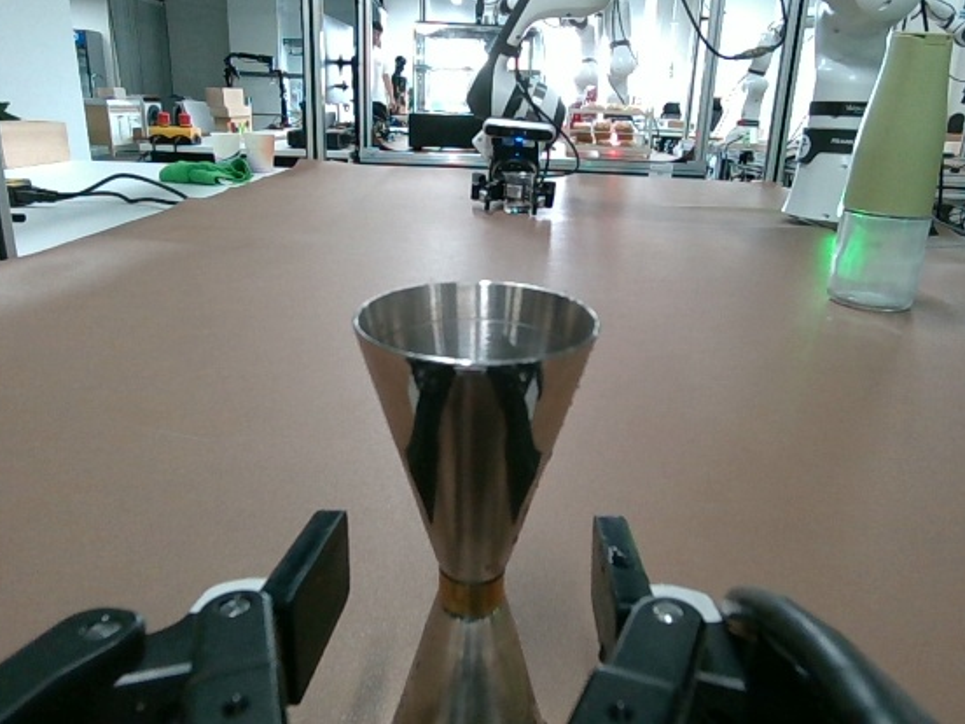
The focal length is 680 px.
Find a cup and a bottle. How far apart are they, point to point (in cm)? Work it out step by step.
Cup: at (257, 142), depth ≈ 155.9 cm
Bottle: at (899, 147), depth ≈ 55.7 cm
Offset across the image ≈ 94.1 cm
Depth offset = 155.9 − 55.7 = 100.2 cm
Distance = √(offset across the image² + depth offset²) = √(94.1² + 100.2²) = 137.5 cm
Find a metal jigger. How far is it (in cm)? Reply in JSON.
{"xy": [476, 364], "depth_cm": 11.0}
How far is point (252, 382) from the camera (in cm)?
38.6
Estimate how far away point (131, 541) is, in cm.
24.4
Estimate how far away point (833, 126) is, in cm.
102.1
